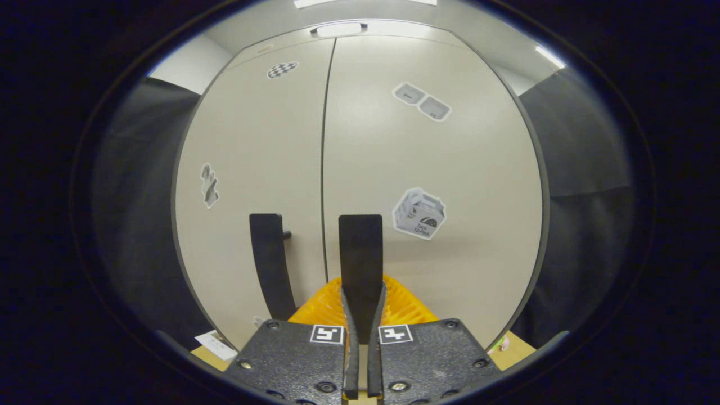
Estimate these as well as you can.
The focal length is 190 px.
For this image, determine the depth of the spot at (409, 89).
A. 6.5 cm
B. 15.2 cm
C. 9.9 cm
B
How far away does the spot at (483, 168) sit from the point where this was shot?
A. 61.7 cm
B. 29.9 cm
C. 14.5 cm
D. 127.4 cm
C
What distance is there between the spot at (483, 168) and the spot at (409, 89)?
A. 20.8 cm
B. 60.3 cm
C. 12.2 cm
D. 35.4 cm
C
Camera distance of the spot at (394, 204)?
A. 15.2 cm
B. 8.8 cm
A
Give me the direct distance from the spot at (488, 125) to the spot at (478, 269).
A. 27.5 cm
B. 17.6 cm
B
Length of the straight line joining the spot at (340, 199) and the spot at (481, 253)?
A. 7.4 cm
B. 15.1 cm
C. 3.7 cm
B
